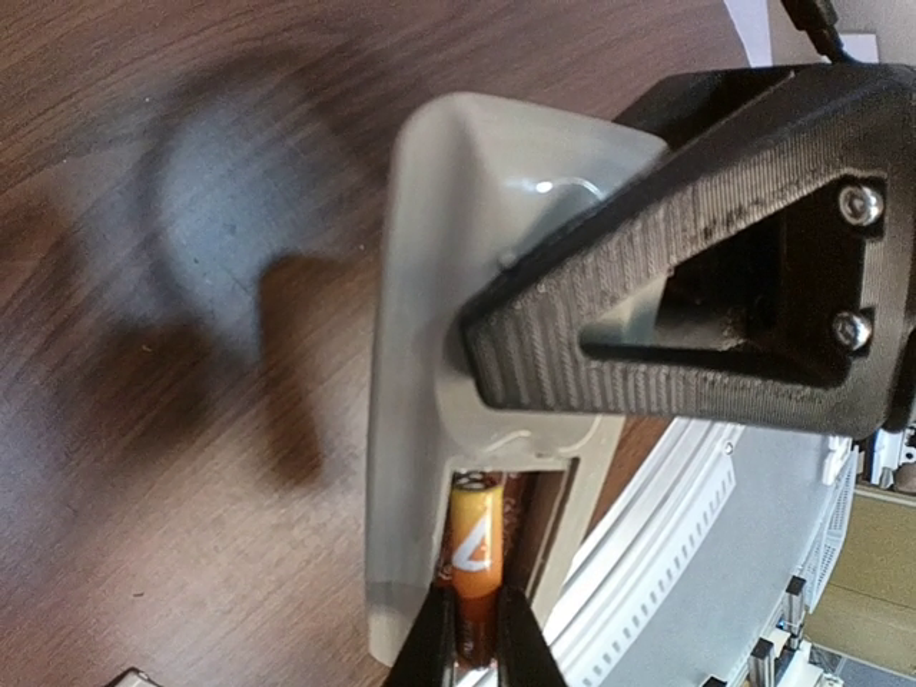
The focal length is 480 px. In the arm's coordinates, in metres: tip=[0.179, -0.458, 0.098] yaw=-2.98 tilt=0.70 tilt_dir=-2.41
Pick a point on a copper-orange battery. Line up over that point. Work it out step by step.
Copper-orange battery: pixel (475, 507)
Spot straight below the gripper: (475, 607)
Gap right in the image ≈ -0.005 m
Gap up in the image ≈ 0.027 m
Image right, in the arm's axes = (cos(yaw), sin(yaw)) = (cos(-2.98), sin(-2.98)) = (-0.987, -0.161)
Image up, in the arm's axes = (-sin(yaw), cos(yaw)) = (0.161, -0.987)
Move = gap right * image right + gap up * image up = -0.005 * (-0.987, -0.161) + 0.027 * (0.161, -0.987) = (0.009, -0.026) m
Goal = tip + move = (0.179, -0.458) + (0.009, -0.026) = (0.188, -0.484) m
Distance to move = sqrt(0.009^2 + (-0.026)^2) = 0.028 m
Already lined up (within 0.02 m)? 0.028 >= 0.02, so no
